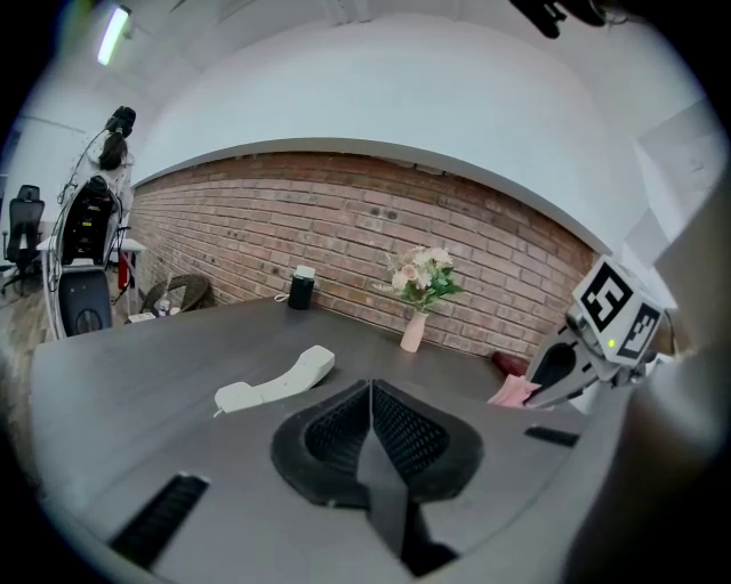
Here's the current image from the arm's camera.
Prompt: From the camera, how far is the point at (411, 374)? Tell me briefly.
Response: 38.8 centimetres or so.

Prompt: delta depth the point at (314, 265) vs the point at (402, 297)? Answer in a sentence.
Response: The point at (314, 265) is farther by 24.5 centimetres.

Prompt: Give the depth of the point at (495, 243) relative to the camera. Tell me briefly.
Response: Roughly 58.8 centimetres.

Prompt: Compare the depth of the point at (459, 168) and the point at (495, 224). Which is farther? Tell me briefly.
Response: Farther: the point at (495, 224)

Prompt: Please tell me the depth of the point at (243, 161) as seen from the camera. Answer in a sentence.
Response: The camera is 74.6 centimetres from the point at (243, 161).

